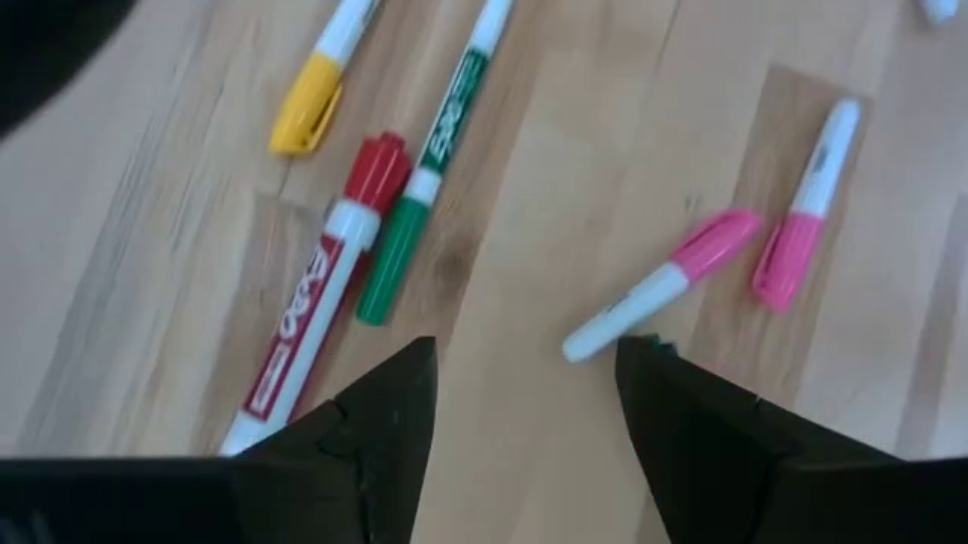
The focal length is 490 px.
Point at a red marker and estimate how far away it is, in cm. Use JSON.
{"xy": [381, 168], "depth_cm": 16.6}
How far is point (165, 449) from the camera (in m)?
0.168
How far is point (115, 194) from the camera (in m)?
0.172
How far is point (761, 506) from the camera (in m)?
0.061
